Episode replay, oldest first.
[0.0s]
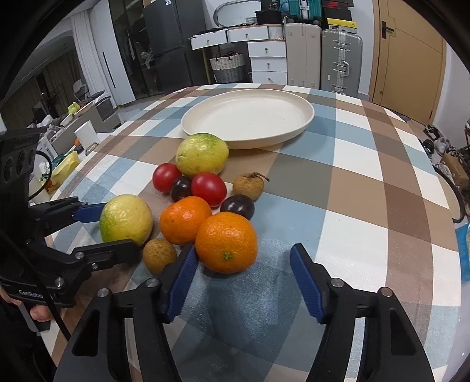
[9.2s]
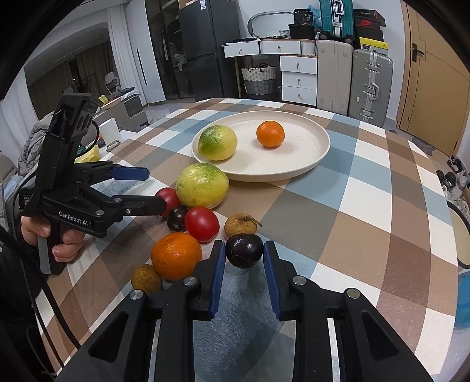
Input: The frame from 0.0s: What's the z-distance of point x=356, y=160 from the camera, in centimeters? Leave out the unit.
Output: 18.4
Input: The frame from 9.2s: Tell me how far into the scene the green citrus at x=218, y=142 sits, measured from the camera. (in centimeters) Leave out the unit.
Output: 21.0
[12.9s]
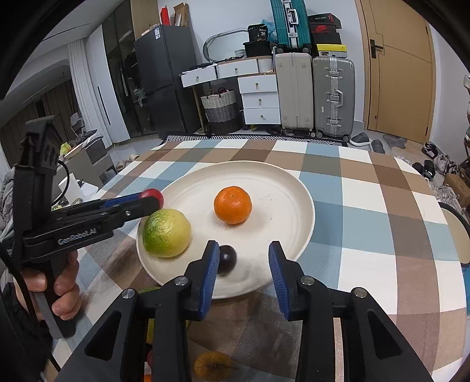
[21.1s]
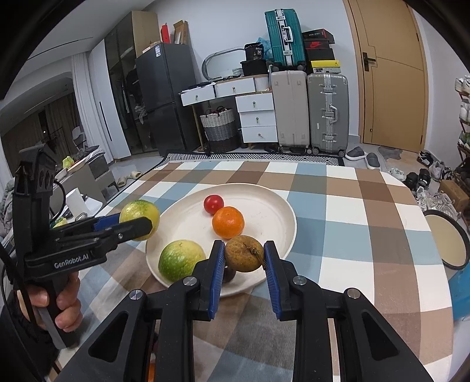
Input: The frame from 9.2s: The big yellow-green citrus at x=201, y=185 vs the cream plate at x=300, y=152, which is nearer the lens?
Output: big yellow-green citrus
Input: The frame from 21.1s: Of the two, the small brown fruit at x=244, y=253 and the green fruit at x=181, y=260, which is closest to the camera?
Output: small brown fruit
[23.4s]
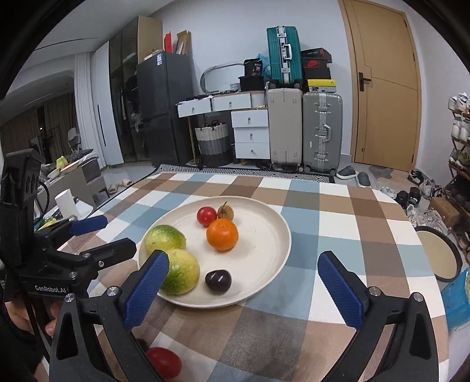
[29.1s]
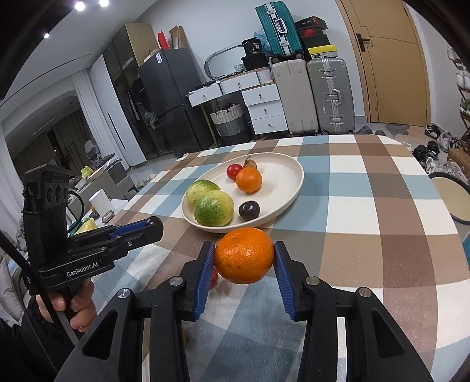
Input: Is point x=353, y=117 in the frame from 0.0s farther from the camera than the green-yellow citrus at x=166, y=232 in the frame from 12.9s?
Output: yes
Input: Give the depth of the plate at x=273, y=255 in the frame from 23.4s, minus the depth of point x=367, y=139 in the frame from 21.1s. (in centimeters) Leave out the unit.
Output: -139.1
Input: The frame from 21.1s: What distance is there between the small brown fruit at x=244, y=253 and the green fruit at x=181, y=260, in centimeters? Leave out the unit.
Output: 8.2
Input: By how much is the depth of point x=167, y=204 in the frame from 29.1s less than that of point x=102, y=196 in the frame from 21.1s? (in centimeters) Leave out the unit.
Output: 72.0
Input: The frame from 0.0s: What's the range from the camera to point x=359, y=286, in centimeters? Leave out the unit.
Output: 10.3
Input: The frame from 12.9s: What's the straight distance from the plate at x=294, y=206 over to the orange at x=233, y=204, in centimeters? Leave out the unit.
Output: 7.1
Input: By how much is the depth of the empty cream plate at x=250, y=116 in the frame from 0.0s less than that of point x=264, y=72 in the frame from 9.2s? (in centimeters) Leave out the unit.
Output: 112.7
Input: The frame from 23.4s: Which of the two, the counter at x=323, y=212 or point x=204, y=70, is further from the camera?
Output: point x=204, y=70
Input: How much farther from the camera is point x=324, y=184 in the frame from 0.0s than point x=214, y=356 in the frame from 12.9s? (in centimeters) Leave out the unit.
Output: 7.9
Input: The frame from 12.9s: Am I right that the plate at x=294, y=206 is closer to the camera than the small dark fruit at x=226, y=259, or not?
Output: no
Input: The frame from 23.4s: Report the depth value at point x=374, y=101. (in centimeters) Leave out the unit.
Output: 132.2
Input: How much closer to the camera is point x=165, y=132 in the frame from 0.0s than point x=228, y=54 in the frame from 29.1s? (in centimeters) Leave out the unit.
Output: 128.1
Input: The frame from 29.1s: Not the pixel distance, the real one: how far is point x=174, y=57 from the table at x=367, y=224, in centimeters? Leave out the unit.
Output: 238.6
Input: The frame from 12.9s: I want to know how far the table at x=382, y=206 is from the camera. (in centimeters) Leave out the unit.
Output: 18.7
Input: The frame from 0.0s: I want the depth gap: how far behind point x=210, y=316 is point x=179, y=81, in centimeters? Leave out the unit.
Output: 158.6
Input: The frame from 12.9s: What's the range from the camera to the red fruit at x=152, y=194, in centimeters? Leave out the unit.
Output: 18.0
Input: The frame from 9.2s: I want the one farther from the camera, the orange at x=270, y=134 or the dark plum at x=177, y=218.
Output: orange
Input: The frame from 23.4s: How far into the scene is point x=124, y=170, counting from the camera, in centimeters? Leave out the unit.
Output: 237.4
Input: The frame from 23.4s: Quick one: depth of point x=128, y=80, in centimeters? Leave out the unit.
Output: 166.9
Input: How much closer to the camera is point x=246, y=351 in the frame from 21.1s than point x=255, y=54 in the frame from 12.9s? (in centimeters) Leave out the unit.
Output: 104.6
